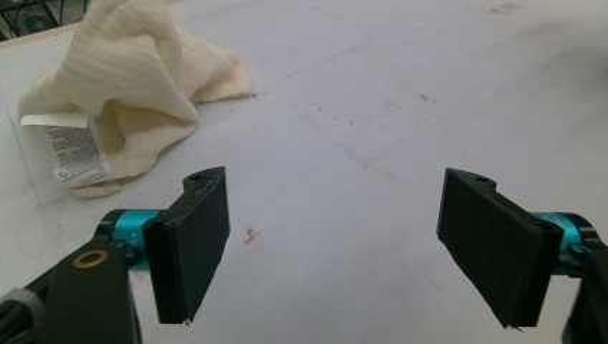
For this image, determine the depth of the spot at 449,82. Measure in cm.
Roughly 28.6 centimetres from the viewpoint.

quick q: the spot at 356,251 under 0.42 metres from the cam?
yes

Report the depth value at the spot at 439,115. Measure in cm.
Depth: 25.4 centimetres.

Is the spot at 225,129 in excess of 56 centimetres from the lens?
no

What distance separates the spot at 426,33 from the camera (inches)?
About 13.9 inches from the camera.

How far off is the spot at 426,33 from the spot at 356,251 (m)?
roughly 0.292 metres

